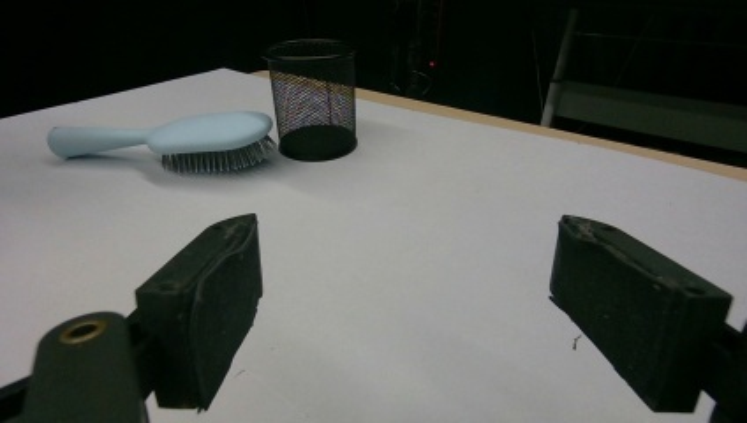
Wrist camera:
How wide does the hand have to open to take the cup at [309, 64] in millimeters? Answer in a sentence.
Side to side, the width of the cup at [309, 64] is about 74 mm.
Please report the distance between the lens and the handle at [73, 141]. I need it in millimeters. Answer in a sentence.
Looking through the camera, the handle at [73, 141] is about 368 mm away.
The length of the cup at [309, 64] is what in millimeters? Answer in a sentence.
A ruler laid along the cup at [309, 64] would read about 125 mm.
